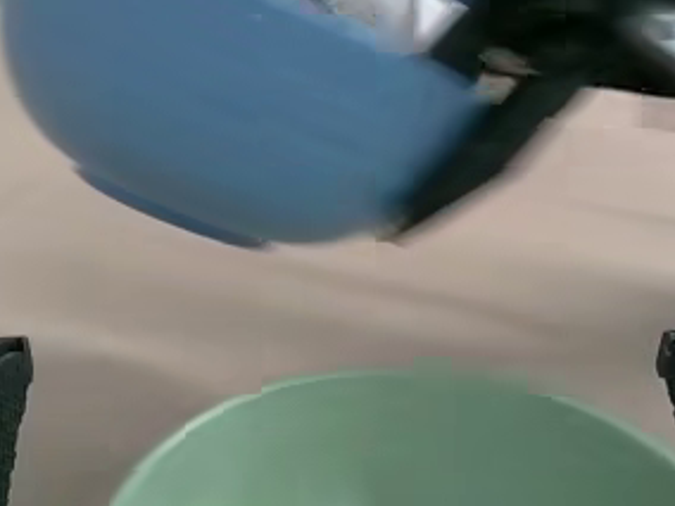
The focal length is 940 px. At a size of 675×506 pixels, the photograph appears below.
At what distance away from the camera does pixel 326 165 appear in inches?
8.39

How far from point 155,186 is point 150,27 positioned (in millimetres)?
40

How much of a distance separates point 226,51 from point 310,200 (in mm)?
41

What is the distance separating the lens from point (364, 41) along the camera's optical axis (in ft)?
0.66

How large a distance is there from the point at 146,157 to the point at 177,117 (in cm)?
1.5

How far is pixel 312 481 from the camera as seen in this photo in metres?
0.25

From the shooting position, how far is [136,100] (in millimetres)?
207

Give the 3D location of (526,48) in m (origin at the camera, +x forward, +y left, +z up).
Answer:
(0.242, -0.047, 0.051)

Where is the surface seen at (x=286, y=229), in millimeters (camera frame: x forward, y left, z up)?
(227, 13, 6)

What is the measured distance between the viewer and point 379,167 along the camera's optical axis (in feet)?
0.71

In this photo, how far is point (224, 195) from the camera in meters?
0.22

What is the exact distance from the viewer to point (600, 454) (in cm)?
23.9

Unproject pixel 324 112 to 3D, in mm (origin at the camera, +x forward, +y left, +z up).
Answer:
(206, 3, 30)

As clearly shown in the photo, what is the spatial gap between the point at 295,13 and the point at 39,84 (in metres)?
0.07

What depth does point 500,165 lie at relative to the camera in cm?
22.8

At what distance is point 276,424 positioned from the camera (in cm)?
24.2
